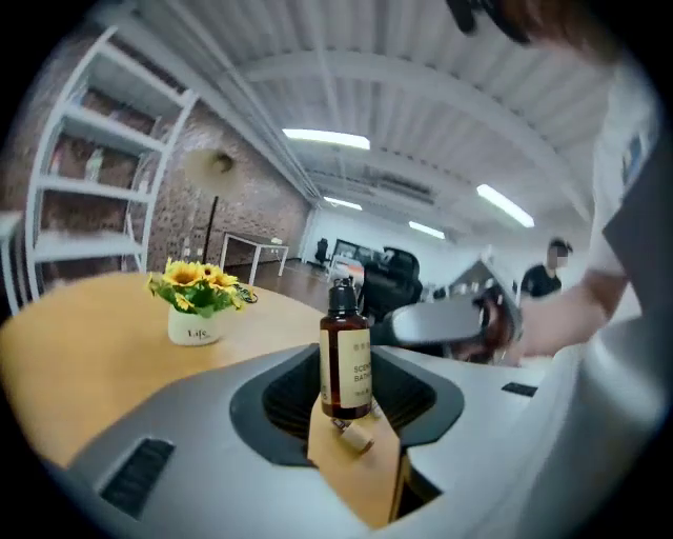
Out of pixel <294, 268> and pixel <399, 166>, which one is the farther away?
pixel <294, 268>
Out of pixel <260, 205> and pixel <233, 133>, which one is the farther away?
pixel <260, 205>
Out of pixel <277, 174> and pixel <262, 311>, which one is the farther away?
pixel <277, 174>
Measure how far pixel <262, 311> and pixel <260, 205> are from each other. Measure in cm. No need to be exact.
335
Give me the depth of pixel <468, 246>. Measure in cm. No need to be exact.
429
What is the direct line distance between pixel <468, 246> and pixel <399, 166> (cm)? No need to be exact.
373
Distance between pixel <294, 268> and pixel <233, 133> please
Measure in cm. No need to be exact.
370
